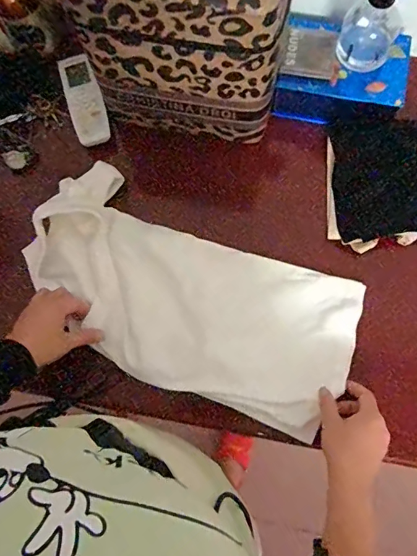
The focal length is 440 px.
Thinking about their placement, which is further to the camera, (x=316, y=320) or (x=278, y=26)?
(x=316, y=320)

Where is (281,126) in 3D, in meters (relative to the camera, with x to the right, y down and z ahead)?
(0.106, -0.219, 0.633)

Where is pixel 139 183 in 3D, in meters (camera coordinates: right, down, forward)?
(-0.109, -0.149, 0.694)

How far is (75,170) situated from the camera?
687 millimetres

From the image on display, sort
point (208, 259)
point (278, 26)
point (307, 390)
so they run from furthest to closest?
point (208, 259) → point (307, 390) → point (278, 26)

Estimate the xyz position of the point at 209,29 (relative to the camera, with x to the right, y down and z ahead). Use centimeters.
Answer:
(0.1, -25.4, 44.9)

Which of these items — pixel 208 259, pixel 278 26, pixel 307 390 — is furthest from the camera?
pixel 208 259

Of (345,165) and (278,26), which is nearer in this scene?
(278,26)

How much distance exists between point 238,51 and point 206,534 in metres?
0.462

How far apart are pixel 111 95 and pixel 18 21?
18.0 cm

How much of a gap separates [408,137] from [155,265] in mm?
392

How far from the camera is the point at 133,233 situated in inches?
23.53

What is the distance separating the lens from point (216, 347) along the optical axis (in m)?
0.562

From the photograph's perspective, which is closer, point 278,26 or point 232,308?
point 278,26

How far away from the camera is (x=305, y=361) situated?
55.1cm

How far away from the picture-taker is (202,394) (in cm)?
55.3

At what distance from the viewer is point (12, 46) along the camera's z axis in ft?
2.119

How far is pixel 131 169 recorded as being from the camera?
683 millimetres

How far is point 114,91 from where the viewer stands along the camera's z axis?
1.942ft

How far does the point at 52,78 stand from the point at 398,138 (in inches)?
20.43

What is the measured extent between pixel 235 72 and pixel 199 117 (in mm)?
107

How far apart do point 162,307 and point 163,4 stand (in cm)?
34.4

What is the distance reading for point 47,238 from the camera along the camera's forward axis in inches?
23.41
